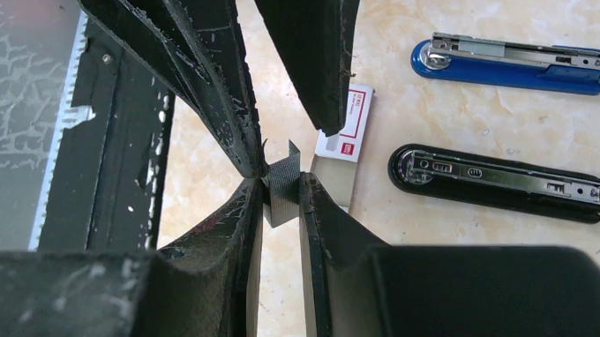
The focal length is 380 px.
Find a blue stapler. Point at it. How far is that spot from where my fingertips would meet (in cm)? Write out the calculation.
Where the fingertips would meet: at (284, 180), depth ≈ 14.9 cm
Blue stapler: at (457, 58), depth ≈ 32.5 cm
Ahead = object depth − fingertip depth = 32.5 − 14.9 = 17.6 cm
Right of the fingertips ≈ 14.3 cm
Down from the fingertips ≈ -8.0 cm
Straight-line distance = √(ahead² + right² + down²) = √(17.6² + 14.3² + (-8.0)²) = 24.0 cm
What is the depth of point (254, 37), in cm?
39.5
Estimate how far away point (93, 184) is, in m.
0.374
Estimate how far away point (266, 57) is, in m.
0.385
